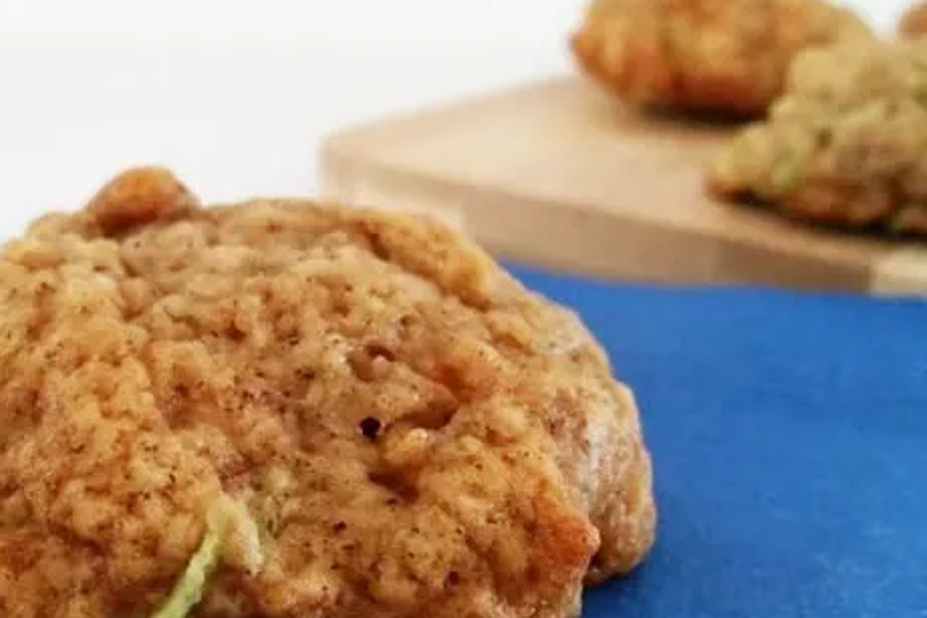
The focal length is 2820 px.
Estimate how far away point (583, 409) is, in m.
0.354
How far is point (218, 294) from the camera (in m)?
0.356
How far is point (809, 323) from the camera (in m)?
0.437
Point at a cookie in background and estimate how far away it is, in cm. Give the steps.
Location: (702, 29)
Endpoints: (573, 35), (865, 25)
Size in pixels = sqrt((865 - 573)^2 + (35 - 25)^2) = 292 px
Physical size ≈ 6.0 cm
Depth = focal length * physical size / size in pixels = 2820 * 6.0 / 292 = 57.9 cm
